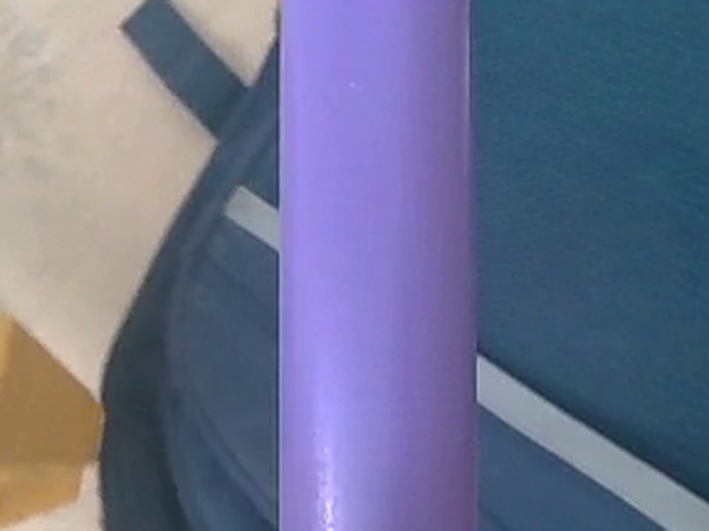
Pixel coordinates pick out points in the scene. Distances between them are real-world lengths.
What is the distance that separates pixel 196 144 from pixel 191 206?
104 millimetres

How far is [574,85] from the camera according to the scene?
237mm

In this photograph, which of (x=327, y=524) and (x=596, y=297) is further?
(x=596, y=297)

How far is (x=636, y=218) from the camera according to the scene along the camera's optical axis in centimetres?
21.6

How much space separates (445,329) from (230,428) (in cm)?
18.2

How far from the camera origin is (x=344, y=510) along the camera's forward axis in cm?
6.7

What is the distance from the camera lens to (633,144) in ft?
0.732

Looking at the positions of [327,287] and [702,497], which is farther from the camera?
[702,497]

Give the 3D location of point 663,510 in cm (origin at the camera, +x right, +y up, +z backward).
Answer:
(6.1, -4.9, -18.8)

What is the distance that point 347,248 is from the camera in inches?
2.75

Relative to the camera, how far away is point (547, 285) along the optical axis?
221mm

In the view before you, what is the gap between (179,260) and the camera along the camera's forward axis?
0.297 m

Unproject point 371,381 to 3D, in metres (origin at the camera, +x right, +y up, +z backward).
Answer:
(0.001, -0.008, -0.068)

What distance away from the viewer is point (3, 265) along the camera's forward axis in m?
0.436

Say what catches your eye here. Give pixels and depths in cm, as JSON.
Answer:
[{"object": "purple marker", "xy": [376, 265], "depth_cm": 6.9}]

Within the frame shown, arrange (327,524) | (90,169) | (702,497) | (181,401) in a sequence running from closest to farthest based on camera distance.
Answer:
(327,524)
(702,497)
(181,401)
(90,169)

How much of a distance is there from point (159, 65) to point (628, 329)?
28.4cm
